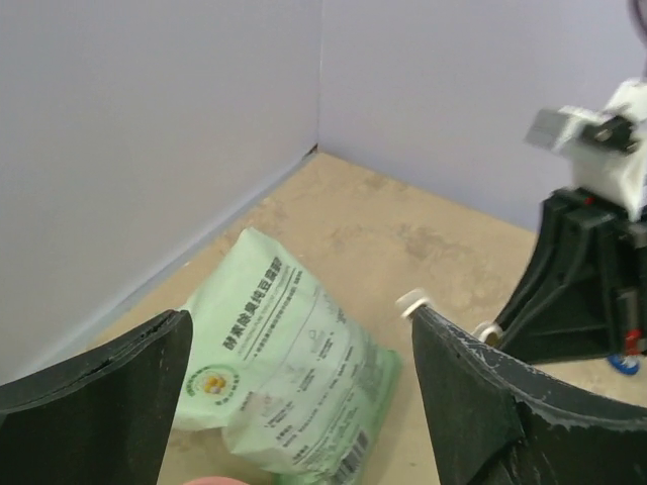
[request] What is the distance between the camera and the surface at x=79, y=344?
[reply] Roughly 59.2 centimeters.
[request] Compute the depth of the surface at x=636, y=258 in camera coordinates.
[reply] It's about 24.8 centimeters away.
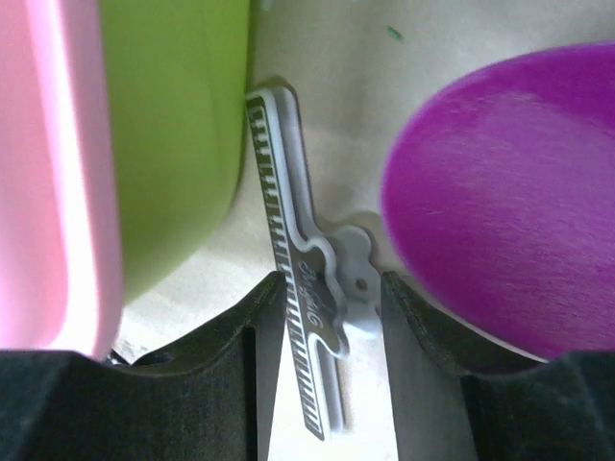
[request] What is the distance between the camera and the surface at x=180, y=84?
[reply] Roughly 11.7 centimeters.
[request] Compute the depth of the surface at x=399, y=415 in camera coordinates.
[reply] It's about 9.9 centimeters away.
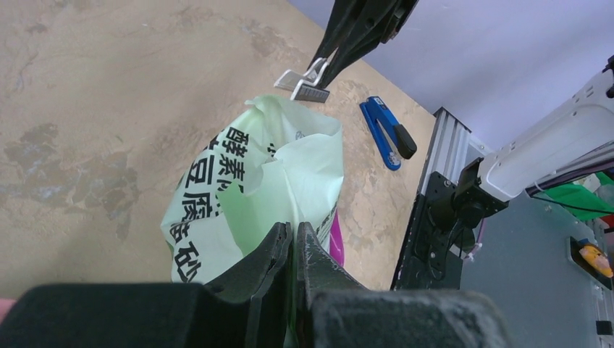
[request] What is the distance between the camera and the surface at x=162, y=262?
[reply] Roughly 37.1 centimeters.
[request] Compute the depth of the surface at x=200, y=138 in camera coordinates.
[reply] It's about 45.7 centimeters away.
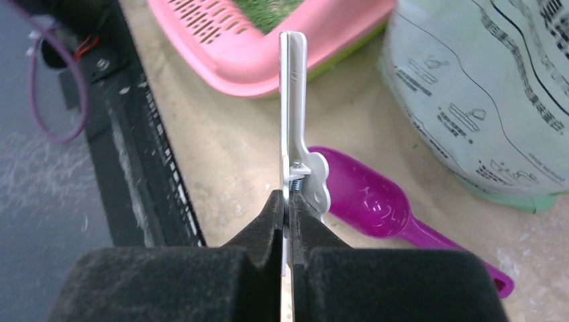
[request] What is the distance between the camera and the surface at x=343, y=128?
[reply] Roughly 33.8 centimeters.
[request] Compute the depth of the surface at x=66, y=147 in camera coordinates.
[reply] It's about 41.0 centimeters away.
